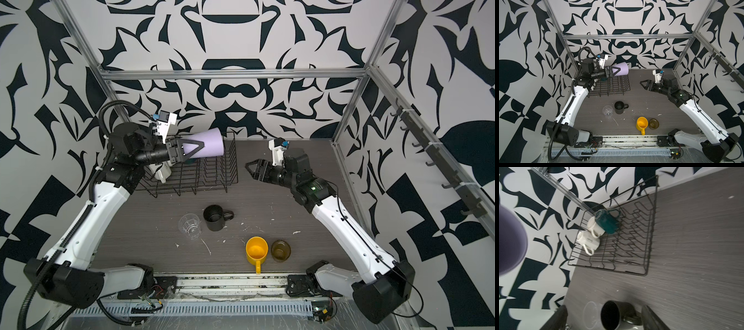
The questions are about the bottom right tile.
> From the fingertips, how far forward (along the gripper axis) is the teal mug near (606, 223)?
Roughly 433 mm
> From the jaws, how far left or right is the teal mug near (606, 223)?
Left: 3 mm
